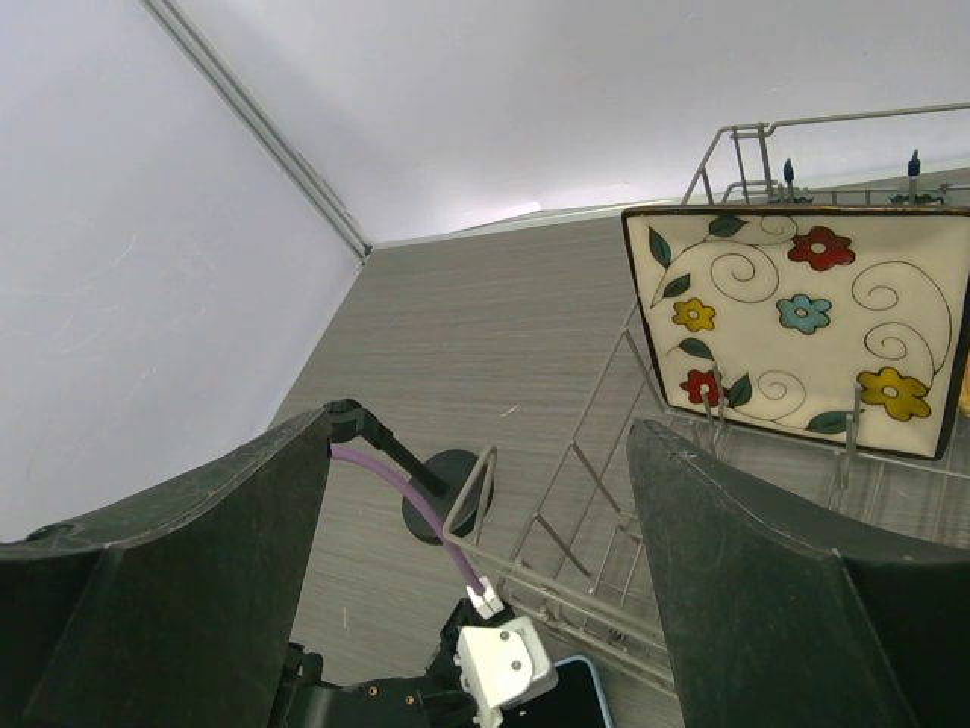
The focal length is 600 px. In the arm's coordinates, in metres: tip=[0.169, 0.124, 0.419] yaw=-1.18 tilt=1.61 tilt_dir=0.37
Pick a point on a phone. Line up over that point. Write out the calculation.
Phone: at (573, 704)
Spot straight below the gripper: below the picture
Error right in the picture ≈ -0.125 m
Error up in the picture ≈ 0.025 m
Picture right, in the arm's axes = (cos(yaw), sin(yaw)) = (cos(-1.18), sin(-1.18)) = (0.381, -0.925)
Picture up, in the arm's axes = (-sin(yaw), cos(yaw)) = (0.925, 0.381)
Move = error right × picture right + error up × picture up = -0.125 × (0.381, -0.925) + 0.025 × (0.925, 0.381) = (-0.024, 0.125) m
Target = tip + move = (0.169, 0.124) + (-0.024, 0.125) = (0.145, 0.249) m
Length of the move = √((-0.024)² + 0.125²) = 0.127 m
Lined up before the move (within 0.02 m)? 0.127 ≥ 0.02, so no
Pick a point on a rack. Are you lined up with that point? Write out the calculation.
Rack: at (573, 572)
Spot straight below the gripper: below the picture
Error right in the picture ≈ -0.123 m
Error up in the picture ≈ 0.140 m
Picture right, in the arm's axes = (cos(yaw), sin(yaw)) = (cos(-1.18), sin(-1.18)) = (0.381, -0.925)
Picture up, in the arm's axes = (-sin(yaw), cos(yaw)) = (0.925, 0.381)
Move = error right × picture right + error up × picture up = -0.123 × (0.381, -0.925) + 0.140 × (0.925, 0.381) = (0.083, 0.167) m
Target = tip + move = (0.169, 0.124) + (0.083, 0.167) = (0.252, 0.291) m
Length of the move = √(0.083² + 0.167²) = 0.186 m
Lined up (within 0.02 m)? 0.186 ≥ 0.02, so no
